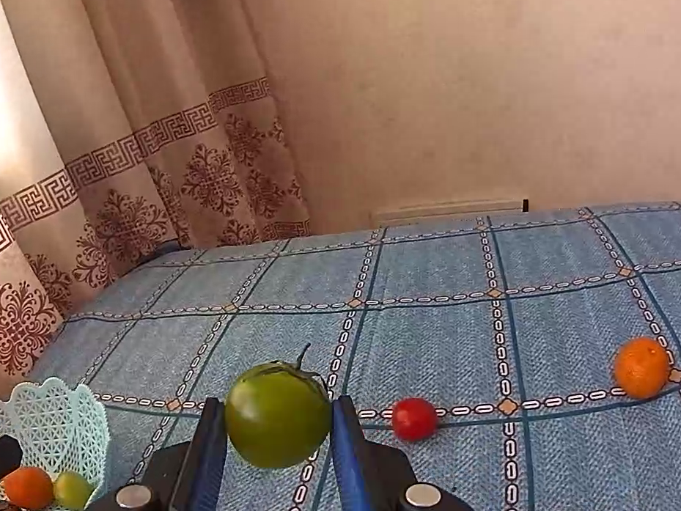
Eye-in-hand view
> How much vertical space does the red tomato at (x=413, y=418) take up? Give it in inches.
Approximately 0.8 inches
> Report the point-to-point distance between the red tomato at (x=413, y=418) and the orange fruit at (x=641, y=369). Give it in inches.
Approximately 5.9 inches
